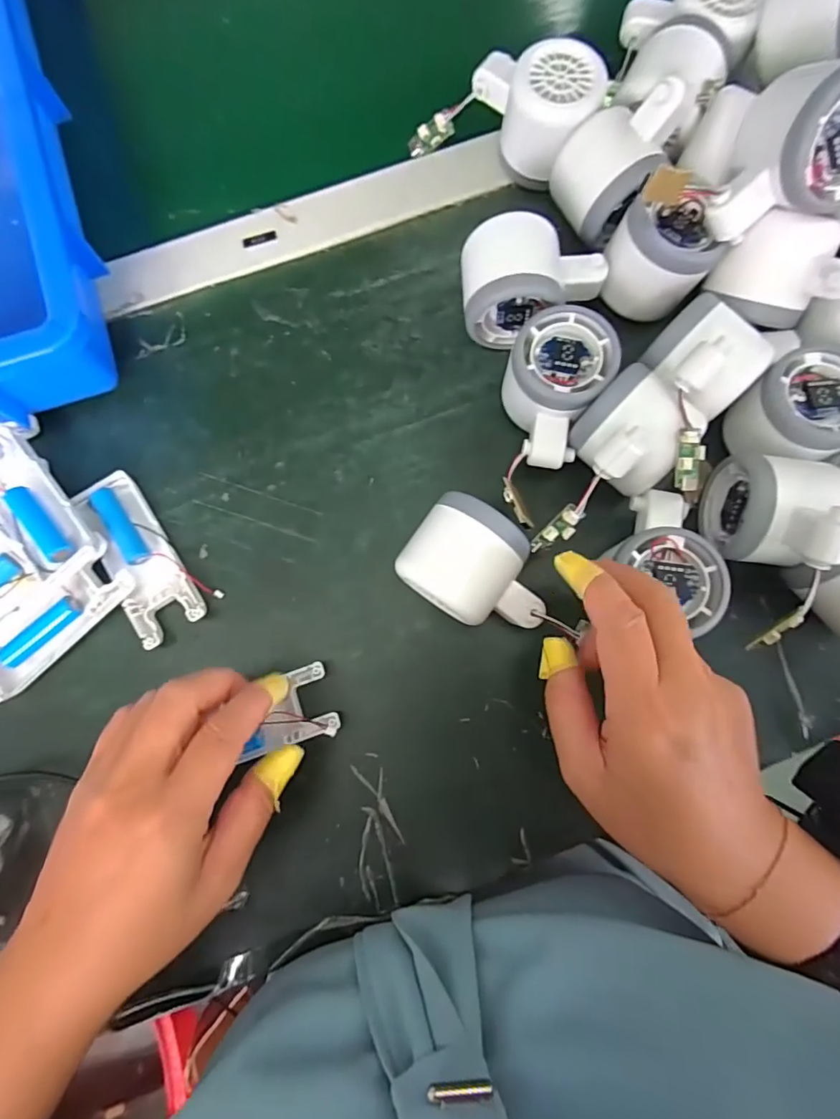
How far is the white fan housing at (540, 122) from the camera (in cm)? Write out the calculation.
Edges: (541, 40), (541, 188)
True size ≈ 9.6 cm
Size in pixels = 188 - 40 = 148 px
Focal length ≈ 520 px
Distance = focal length * true size / size in pixels = 520 * 9.6 / 148 = 33.7 cm
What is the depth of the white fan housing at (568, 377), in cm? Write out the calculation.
Edges: (601, 316), (526, 464)
True size ≈ 9.7 cm
Size in pixels = sqrt((601 - 526)^2 + (464 - 316)^2) = 166 px
Distance = focal length * true size / size in pixels = 520 * 9.7 / 166 = 30.4 cm
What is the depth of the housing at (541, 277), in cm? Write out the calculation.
Edges: (460, 276), (607, 276)
True size ≈ 9.0 cm
Size in pixels = 607 - 460 = 147 px
Distance = focal length * true size / size in pixels = 520 * 9.0 / 147 = 31.8 cm
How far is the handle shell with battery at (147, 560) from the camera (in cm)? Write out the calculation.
Edges: (112, 472), (194, 622)
True size ≈ 10.3 cm
Size in pixels = sqrt((194 - 112)^2 + (622 - 472)^2) = 171 px
Distance = focal length * true size / size in pixels = 520 * 10.3 / 171 = 31.3 cm
